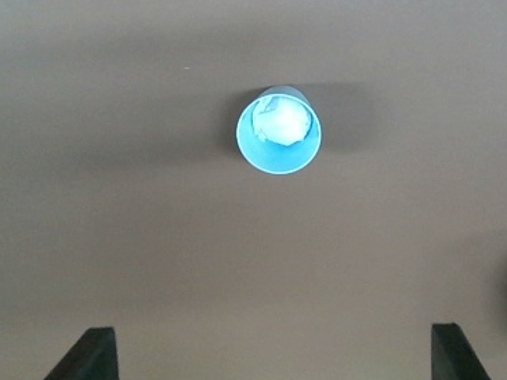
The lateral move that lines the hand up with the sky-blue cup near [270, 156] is 3 centimetres left.
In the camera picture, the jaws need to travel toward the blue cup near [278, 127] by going up.
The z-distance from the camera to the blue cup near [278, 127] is 54 centimetres.
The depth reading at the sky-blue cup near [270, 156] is 53 centimetres.
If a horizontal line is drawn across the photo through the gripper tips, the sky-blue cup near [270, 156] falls above it.
